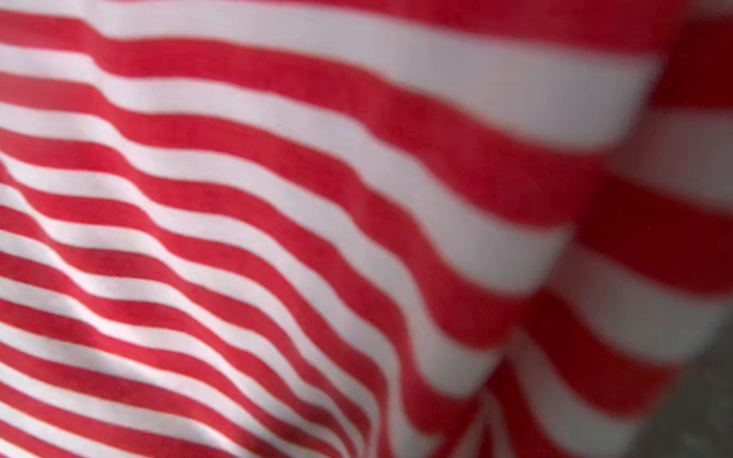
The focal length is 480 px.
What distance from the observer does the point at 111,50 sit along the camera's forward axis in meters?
0.06

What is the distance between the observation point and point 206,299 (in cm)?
7.9

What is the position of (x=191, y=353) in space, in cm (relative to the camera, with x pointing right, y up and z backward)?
(-3.4, -2.3, -8.7)

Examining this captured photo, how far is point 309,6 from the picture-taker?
51 millimetres

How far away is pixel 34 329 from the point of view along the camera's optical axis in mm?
98

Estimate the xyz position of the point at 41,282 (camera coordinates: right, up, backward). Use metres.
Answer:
(-0.072, -0.011, -0.092)

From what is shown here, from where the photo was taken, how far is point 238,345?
0.269 ft

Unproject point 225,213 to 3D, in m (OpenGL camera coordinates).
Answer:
(-0.021, 0.002, -0.068)

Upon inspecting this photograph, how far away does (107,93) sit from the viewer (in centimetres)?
6.6

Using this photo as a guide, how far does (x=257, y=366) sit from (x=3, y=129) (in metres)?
0.06

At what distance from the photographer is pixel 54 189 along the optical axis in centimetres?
7.9

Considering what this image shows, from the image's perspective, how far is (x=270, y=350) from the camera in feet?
0.26

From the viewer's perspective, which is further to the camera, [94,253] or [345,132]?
[94,253]

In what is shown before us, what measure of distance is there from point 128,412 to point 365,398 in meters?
0.06

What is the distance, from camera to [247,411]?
0.09m

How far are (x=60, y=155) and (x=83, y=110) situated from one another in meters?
0.01

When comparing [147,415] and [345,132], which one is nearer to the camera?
[345,132]

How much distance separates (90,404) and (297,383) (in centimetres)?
5.9

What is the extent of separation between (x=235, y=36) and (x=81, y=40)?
29 mm
